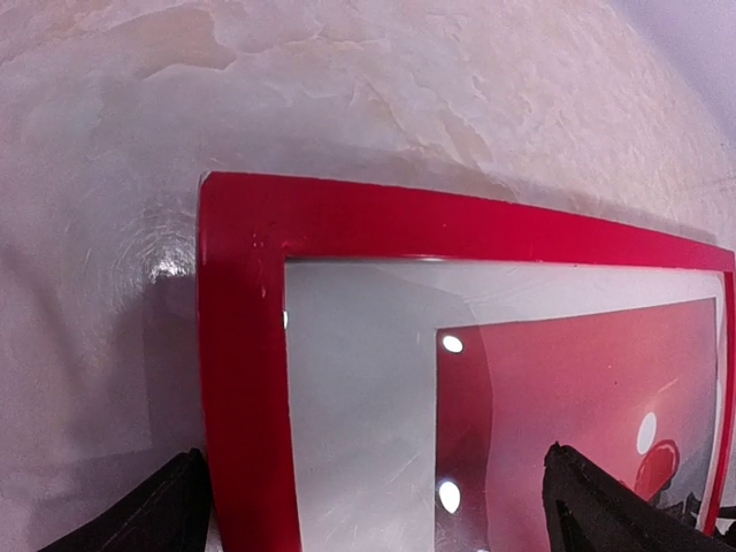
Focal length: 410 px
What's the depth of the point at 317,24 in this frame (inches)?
about 4.9 in
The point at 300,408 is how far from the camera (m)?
about 0.108 m
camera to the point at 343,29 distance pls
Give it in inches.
about 5.1 in
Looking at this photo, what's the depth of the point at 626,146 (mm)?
about 215 mm
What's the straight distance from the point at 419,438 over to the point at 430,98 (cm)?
about 12.2 cm
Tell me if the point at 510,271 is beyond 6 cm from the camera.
yes
